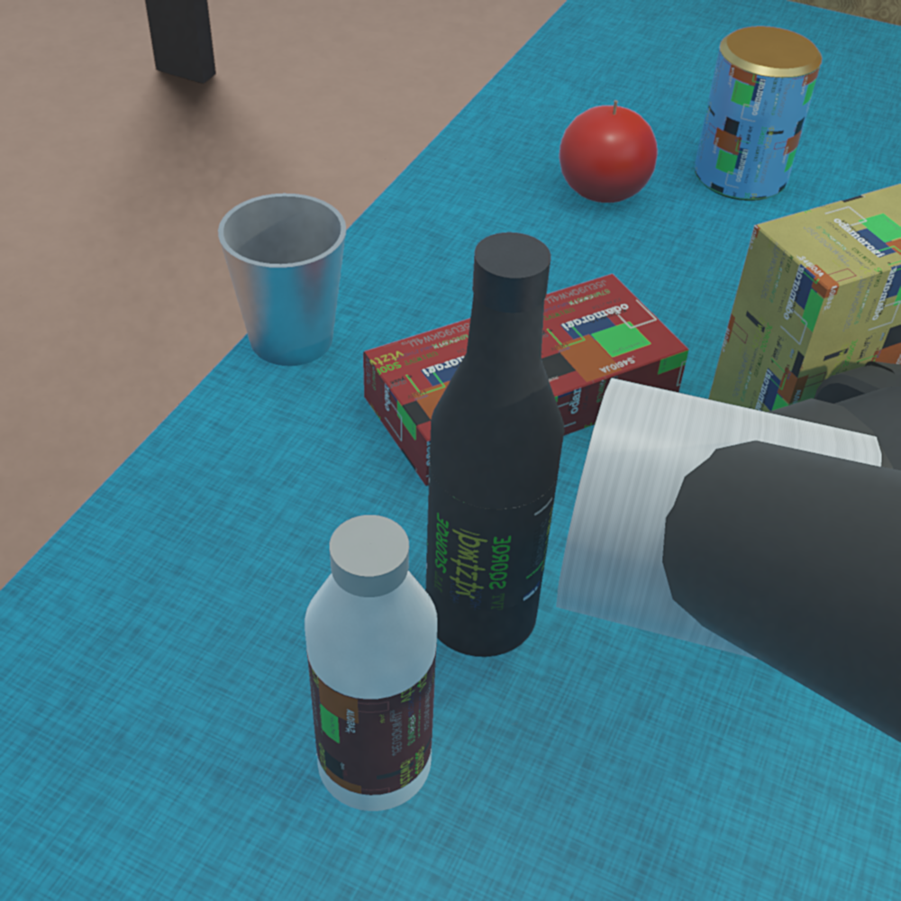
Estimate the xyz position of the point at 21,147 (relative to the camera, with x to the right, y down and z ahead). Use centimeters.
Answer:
(-96.3, -68.0, 259.0)

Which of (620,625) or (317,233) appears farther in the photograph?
(317,233)

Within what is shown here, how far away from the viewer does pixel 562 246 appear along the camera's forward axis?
2.783ft

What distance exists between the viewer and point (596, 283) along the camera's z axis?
75.4cm

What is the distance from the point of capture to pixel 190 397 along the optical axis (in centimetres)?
72.2

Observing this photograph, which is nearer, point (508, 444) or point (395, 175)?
point (508, 444)

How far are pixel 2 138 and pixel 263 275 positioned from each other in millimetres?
2216

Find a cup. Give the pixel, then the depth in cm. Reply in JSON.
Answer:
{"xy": [286, 293], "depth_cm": 69.3}

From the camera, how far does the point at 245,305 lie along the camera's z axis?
0.71 metres

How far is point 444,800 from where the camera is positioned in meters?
0.54

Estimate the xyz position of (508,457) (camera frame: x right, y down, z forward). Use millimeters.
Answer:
(25, 3, 493)

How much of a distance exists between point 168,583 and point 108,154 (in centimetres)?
218.1

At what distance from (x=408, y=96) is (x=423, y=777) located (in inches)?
97.85

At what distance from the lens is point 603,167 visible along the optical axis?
0.84m

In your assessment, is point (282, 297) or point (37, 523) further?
point (37, 523)

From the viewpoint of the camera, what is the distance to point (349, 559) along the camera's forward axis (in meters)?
0.43

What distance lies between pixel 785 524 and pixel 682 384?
38.8cm

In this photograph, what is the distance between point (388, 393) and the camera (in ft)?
2.24

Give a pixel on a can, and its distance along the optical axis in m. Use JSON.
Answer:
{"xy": [756, 112], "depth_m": 0.842}
